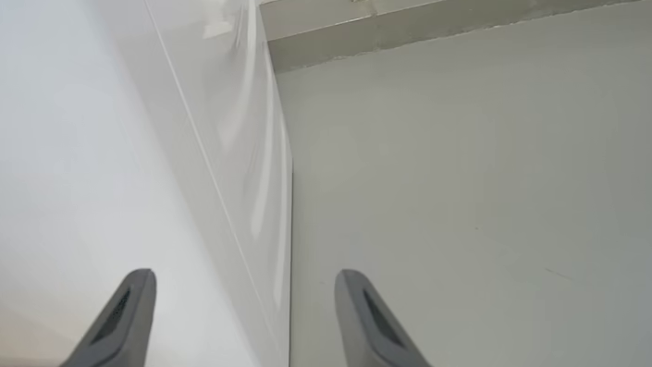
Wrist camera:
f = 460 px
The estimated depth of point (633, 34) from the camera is 0.900 m.
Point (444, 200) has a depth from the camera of 0.646 m.
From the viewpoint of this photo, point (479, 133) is 0.750 m away.
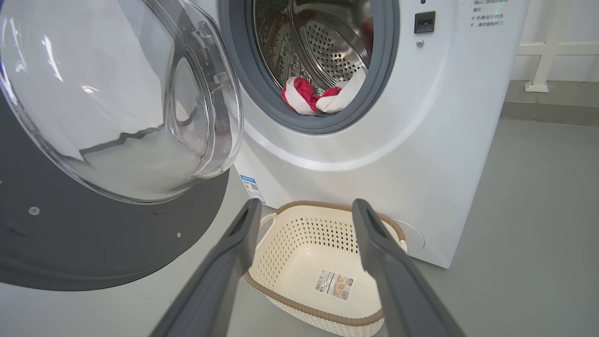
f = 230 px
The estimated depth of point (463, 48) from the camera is 0.245 m.
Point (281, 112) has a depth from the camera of 0.498 m.
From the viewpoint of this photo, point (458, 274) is 0.487 m away.
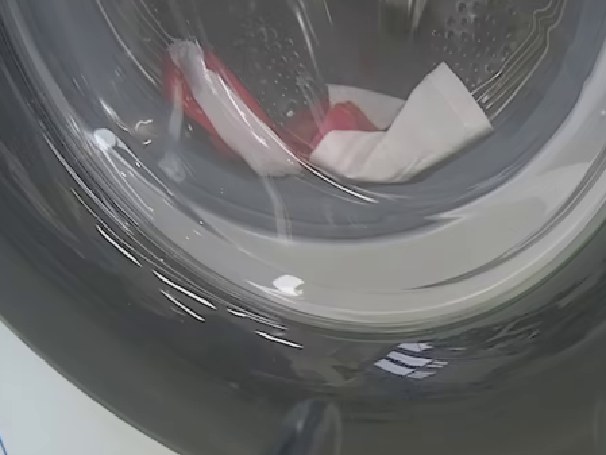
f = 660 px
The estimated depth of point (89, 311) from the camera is 0.401 m.
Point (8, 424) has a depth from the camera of 0.523 m.
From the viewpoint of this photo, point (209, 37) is 0.465 m away.
